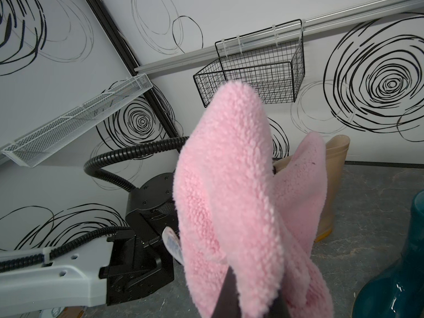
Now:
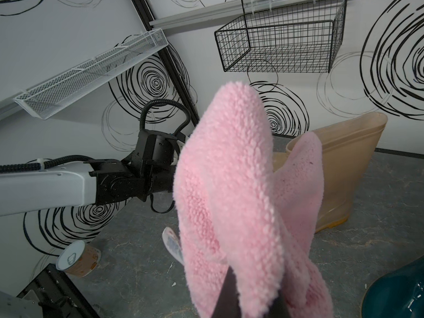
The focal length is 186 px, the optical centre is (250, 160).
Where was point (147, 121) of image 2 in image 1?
[134, 158]
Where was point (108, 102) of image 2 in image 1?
[95, 144]
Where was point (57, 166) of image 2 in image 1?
moved
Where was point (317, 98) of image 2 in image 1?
[293, 121]
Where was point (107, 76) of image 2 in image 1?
[95, 120]
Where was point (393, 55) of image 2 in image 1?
[349, 81]
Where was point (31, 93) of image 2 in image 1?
[19, 143]
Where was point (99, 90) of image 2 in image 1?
[87, 134]
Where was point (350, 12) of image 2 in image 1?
[307, 50]
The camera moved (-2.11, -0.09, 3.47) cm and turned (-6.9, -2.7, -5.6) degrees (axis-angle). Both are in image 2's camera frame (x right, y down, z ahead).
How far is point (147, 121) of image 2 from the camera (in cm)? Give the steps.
Match in image 1: (134, 158)
Lens distortion: small
Without the rotation = (134, 158) rotated by (6.9, 2.7, 5.6) degrees = (146, 125)
Shift in y = 125 - 121 = 4 px, too small to triangulate
Depth by eye ~ 78.3 cm
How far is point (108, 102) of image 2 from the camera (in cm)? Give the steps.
Match in image 1: (95, 144)
Lens distortion: small
Without the rotation = (95, 144) rotated by (6.9, 2.7, 5.6) degrees = (109, 108)
Shift in y = 108 - 102 = 6 px, too small to triangulate
Depth by eye ~ 65.2 cm
